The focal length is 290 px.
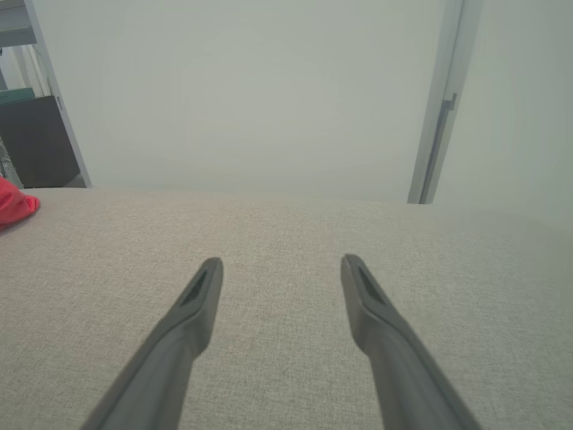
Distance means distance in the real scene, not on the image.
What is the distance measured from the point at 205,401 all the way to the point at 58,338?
0.465 ft

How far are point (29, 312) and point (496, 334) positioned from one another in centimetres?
40.7

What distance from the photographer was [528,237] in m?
0.384

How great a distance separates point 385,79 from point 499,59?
0.227 m

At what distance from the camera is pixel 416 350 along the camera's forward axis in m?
0.067

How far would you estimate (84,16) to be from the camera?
72.3 centimetres

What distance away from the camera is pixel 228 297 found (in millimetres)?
265

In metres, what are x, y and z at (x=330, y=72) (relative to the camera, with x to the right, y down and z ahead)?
(0.100, -0.321, 0.695)

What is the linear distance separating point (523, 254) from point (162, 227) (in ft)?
1.462

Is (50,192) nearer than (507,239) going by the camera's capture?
No

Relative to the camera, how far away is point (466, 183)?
0.750m

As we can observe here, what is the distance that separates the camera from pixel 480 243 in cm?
36.4

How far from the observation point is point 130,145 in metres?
0.858

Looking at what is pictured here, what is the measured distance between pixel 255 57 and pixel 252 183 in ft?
1.017

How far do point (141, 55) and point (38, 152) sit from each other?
124.6cm

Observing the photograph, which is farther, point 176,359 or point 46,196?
point 46,196

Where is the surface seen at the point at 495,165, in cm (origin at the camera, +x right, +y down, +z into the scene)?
(49.9, -11.8, 71.9)

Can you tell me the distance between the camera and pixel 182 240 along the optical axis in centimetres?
35.4

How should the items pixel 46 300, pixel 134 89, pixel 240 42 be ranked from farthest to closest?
pixel 134 89
pixel 240 42
pixel 46 300

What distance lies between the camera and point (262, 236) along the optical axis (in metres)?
0.363

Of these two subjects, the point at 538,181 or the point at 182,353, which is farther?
the point at 538,181

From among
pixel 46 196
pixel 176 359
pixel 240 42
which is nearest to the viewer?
pixel 176 359

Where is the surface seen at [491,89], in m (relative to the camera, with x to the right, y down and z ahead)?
(0.440, -0.270, 0.655)
